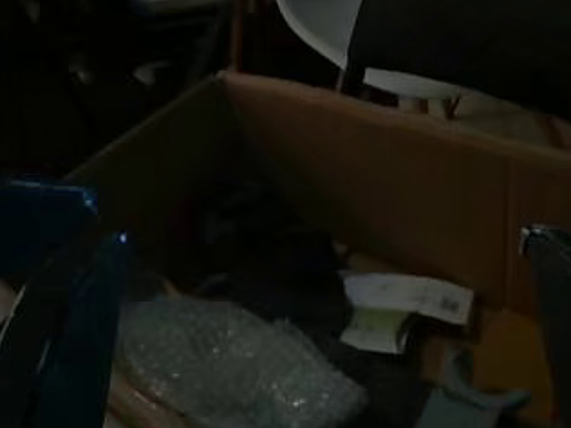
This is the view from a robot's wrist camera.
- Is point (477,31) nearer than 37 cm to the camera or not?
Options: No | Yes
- No
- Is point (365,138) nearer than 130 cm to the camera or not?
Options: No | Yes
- Yes
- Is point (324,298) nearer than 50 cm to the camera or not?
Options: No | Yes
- No
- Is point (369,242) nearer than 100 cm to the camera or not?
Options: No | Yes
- Yes
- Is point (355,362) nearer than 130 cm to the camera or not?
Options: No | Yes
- Yes
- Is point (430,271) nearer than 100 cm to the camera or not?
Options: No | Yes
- Yes
